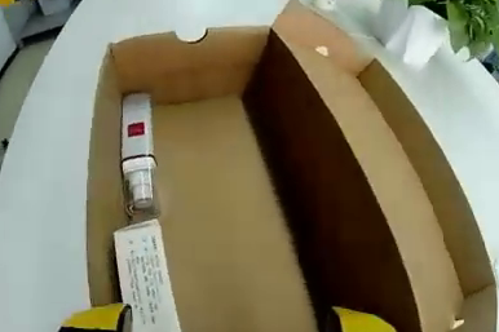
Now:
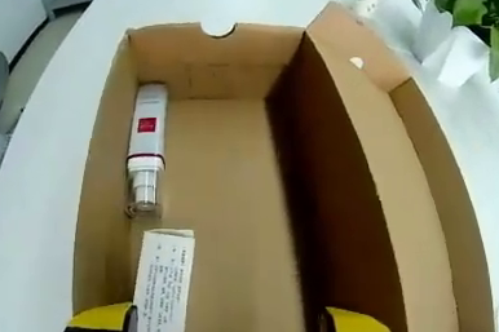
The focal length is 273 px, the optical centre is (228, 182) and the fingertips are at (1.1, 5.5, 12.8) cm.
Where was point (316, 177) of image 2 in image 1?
[299, 160]
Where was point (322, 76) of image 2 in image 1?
[293, 68]
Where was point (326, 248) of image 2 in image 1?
[318, 225]
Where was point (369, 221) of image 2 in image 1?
[358, 197]
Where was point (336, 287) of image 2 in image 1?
[333, 262]
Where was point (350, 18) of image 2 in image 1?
[312, 12]
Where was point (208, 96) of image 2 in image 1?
[188, 98]
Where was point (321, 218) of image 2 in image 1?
[309, 198]
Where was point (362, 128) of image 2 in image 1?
[338, 111]
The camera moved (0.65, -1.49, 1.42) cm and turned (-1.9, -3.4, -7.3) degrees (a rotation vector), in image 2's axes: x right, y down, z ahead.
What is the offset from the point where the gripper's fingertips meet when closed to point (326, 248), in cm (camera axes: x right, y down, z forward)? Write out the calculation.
Same point in image 1: (318, 225)
Lens distortion: too large to triangulate
Depth ≈ 18.3 cm
Right of the camera ≈ 7.0 cm
Down from the camera ≈ 4.7 cm
From the fingertips = (right, down, depth) - fingertips = (7.0, 4.7, 18.3) - (1.1, 5.5, 12.8) = (5.9, -0.8, 5.5) cm
Between the fingers? no
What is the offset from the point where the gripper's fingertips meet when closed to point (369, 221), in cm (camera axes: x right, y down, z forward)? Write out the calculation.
Same point in image 1: (358, 197)
Lens distortion: too large to triangulate
Depth ≈ 14.0 cm
Right of the camera ≈ 8.0 cm
Down from the camera ≈ 2.2 cm
From the fingertips = (right, down, depth) - fingertips = (8.0, 2.2, 14.0) - (1.1, 5.5, 12.8) = (6.9, -3.3, 1.2) cm
Between the fingers? no
